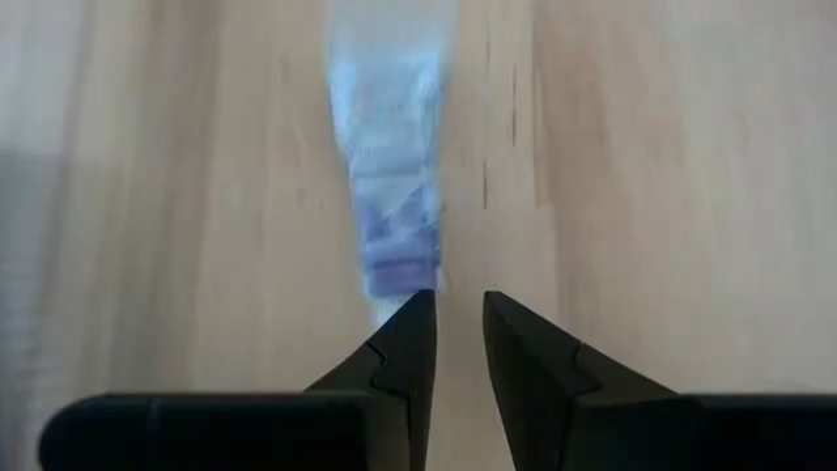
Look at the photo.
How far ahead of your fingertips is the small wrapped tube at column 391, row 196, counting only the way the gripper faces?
1.9 cm
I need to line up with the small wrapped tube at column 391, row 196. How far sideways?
left by 1.9 cm
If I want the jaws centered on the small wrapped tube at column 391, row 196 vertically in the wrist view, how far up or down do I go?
up by 2.6 cm
